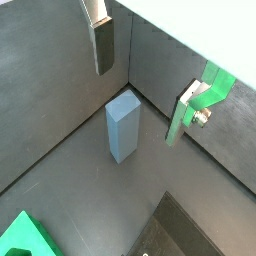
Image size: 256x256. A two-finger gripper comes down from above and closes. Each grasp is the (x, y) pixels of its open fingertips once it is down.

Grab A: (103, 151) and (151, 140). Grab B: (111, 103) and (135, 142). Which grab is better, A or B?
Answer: B

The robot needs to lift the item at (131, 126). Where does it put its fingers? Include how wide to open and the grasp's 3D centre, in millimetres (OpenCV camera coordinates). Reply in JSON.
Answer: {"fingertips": [[100, 124], [145, 116]], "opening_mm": 80, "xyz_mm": [-3, -11, 272]}

